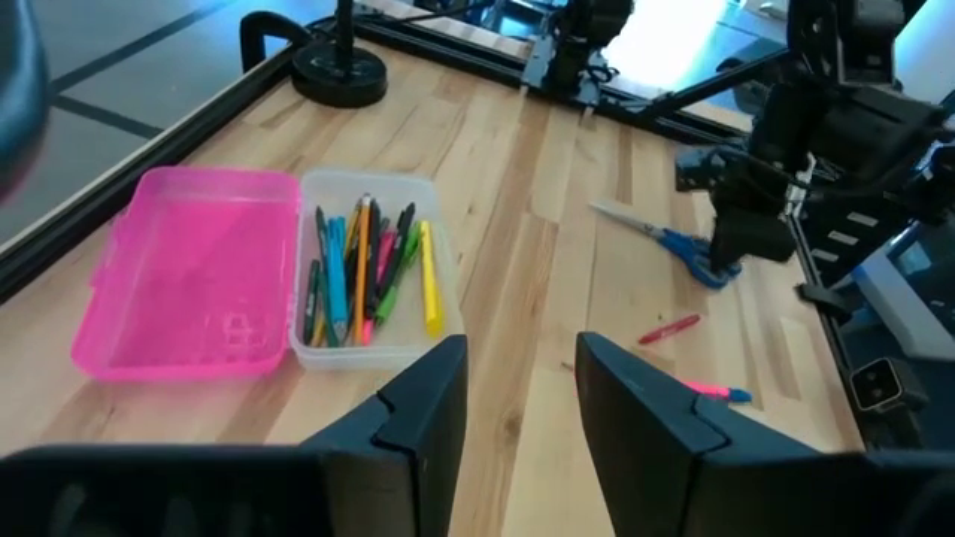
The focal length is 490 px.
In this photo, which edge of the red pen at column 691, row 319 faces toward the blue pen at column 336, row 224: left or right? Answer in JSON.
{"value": "left"}
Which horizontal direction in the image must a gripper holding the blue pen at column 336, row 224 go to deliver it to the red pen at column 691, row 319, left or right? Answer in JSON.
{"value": "right"}
